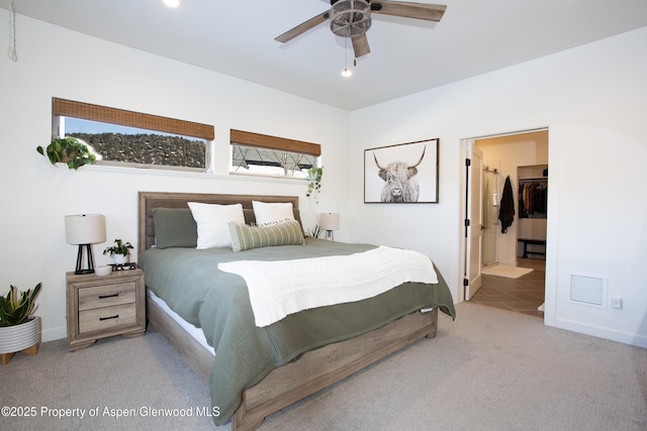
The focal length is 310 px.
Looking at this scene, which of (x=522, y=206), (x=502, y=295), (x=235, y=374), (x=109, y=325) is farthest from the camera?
(x=522, y=206)

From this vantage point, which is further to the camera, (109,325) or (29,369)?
(109,325)

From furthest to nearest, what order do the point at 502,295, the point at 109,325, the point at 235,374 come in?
1. the point at 502,295
2. the point at 109,325
3. the point at 235,374

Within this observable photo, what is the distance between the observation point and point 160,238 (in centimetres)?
296

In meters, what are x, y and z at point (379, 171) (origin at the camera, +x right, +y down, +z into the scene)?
(0.83, -0.66, 4.64)

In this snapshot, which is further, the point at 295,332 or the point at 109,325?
the point at 109,325

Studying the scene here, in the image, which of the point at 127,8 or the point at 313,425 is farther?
the point at 127,8

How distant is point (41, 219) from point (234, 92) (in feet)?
7.53

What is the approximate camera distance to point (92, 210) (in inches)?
113

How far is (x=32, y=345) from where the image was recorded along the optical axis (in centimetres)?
236

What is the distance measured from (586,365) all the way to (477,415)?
1233 millimetres

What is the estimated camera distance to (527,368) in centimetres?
226

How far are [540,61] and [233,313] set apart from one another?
3743mm

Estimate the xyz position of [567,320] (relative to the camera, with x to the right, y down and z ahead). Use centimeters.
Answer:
(238, 102, 304)

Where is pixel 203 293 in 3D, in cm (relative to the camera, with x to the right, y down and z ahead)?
(-68, 44, 177)

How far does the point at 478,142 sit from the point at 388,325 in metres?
4.93

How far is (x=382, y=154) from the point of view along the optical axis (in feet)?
15.1

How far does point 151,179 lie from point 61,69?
1146 mm

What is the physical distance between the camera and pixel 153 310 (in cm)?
271

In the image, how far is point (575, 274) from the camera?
3004 mm

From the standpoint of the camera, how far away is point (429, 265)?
2.59 m

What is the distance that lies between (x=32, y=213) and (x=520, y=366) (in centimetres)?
404

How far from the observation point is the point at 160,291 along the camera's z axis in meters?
2.34
